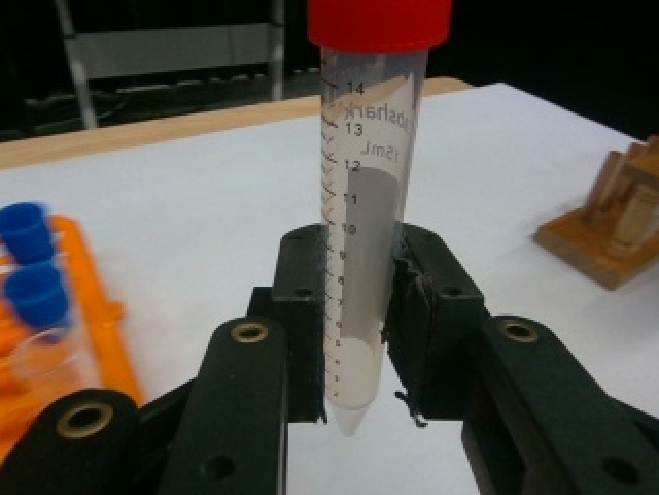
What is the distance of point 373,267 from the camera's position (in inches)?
3.42

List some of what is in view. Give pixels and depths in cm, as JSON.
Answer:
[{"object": "red cap", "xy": [379, 23], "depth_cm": 6.1}]

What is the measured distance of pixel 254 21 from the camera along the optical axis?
187.3 centimetres

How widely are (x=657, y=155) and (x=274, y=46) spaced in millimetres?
1722

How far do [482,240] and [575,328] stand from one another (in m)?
0.095

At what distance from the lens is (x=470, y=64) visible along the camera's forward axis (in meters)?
1.352

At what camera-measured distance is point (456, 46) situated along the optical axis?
1384mm

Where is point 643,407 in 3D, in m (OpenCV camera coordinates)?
(0.169, 0.086, 0.245)

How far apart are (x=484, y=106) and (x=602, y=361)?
41.4 cm

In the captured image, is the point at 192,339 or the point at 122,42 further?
the point at 122,42

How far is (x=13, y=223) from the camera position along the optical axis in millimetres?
131

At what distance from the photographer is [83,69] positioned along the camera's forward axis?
1.483 m

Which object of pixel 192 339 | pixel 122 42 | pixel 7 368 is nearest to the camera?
pixel 7 368

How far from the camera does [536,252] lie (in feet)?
1.139

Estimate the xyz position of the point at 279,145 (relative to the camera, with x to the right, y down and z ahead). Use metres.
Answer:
(-0.051, -0.101, 0.444)

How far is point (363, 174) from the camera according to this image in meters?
0.075

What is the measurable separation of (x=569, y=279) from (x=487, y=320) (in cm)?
29.0
